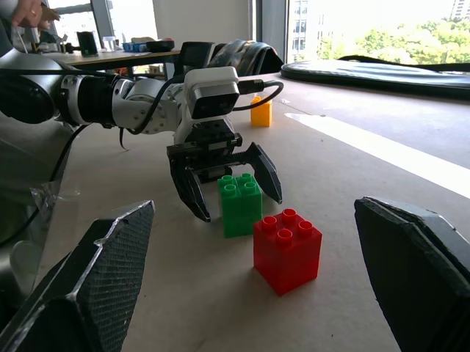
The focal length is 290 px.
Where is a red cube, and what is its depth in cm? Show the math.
Location: (286, 240)
Edge pixels: (271, 216), (304, 282)
Size in pixels = √((304 − 271)² + (282 − 216)²) = 74 px
Actual size ≈ 4.5 cm
Depth = focal length × actual size / size in pixels = 290 × 4.5 / 74 = 17.6 cm
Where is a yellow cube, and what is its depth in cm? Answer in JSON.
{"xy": [261, 114], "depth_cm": 44.5}
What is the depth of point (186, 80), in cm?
25.5
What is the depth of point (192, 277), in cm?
19.4
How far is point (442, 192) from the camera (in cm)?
25.7
